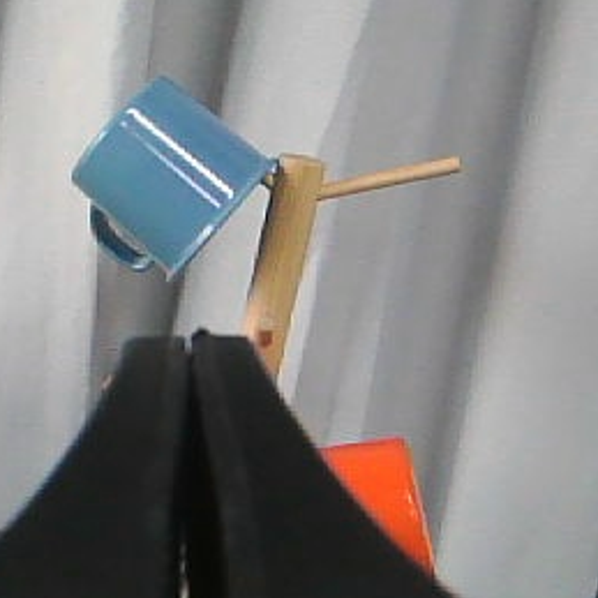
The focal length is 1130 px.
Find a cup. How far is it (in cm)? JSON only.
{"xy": [162, 172], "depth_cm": 48.9}
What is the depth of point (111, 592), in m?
0.070
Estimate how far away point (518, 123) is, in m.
0.649
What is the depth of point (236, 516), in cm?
8.0
